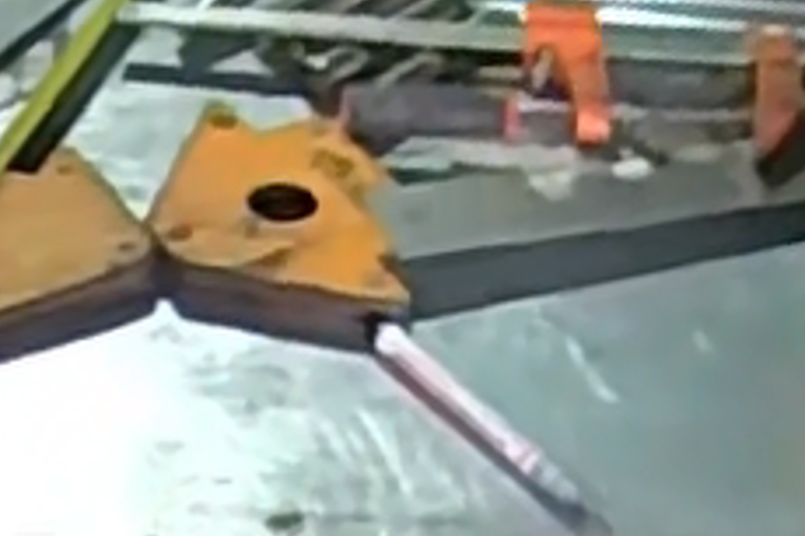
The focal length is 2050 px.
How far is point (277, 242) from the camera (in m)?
0.80
